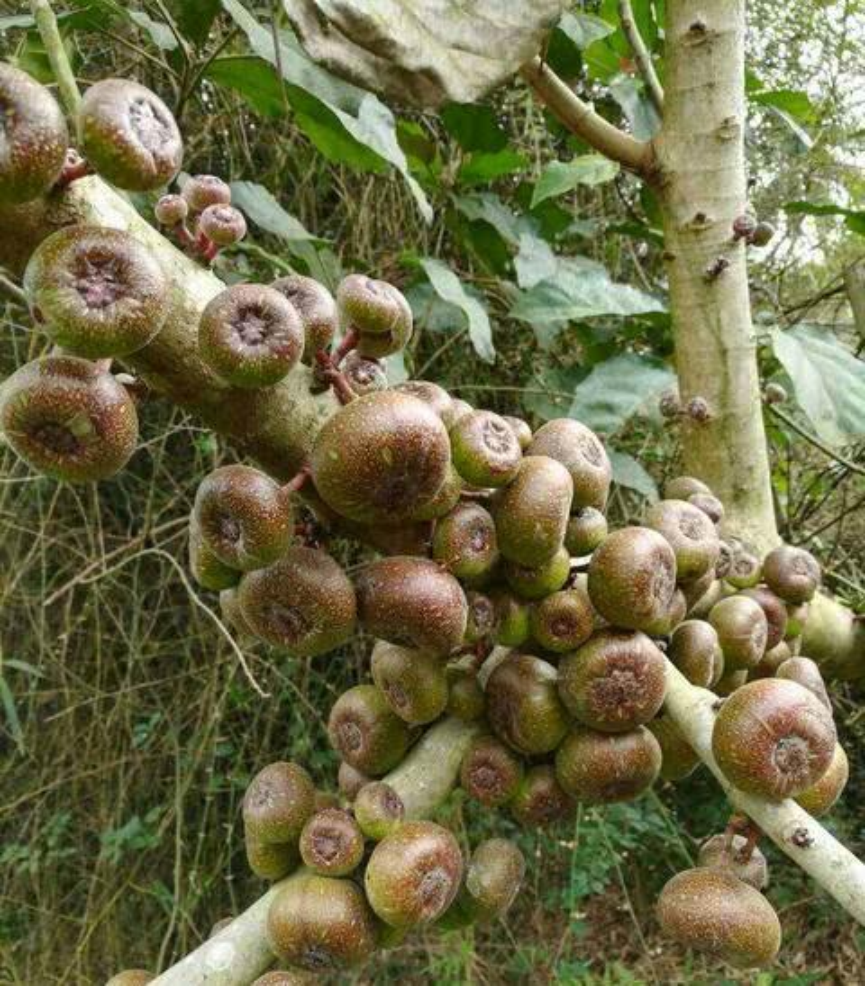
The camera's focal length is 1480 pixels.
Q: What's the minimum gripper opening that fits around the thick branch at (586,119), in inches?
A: roughly 0.6 in
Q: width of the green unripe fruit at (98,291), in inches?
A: roughly 1.8 in
